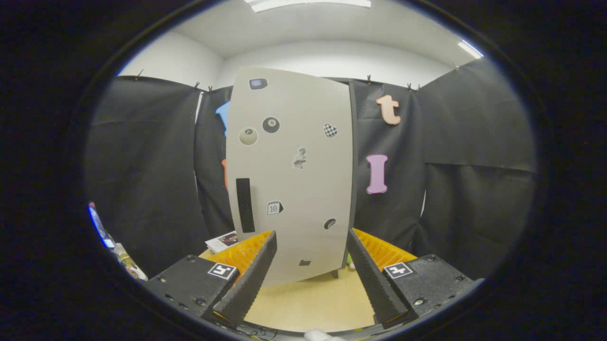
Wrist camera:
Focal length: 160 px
- the booklet located at <222, 241> distance to camera: 729 mm
- the spot at <180, 142> distance to camera: 859 mm
- the tall pale grey shoe cabinet located at <292, 175> distance to camera: 393 mm
